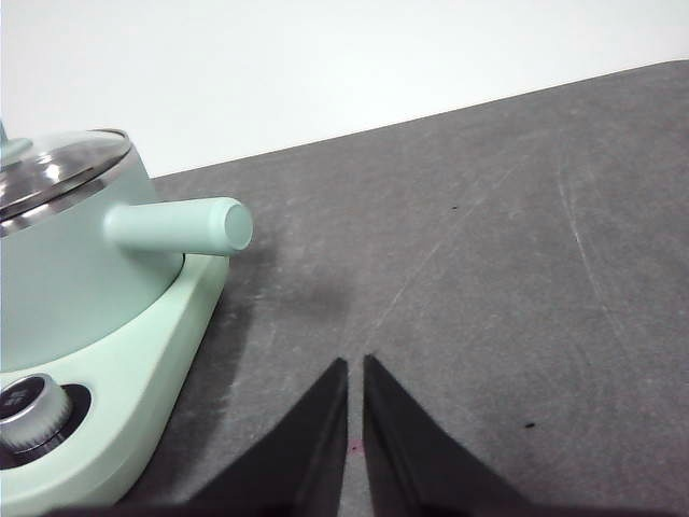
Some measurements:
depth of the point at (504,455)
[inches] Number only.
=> 9.1
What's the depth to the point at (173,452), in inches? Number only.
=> 10.9
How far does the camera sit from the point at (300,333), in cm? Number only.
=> 34.3
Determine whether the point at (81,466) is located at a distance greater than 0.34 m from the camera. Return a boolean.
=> False
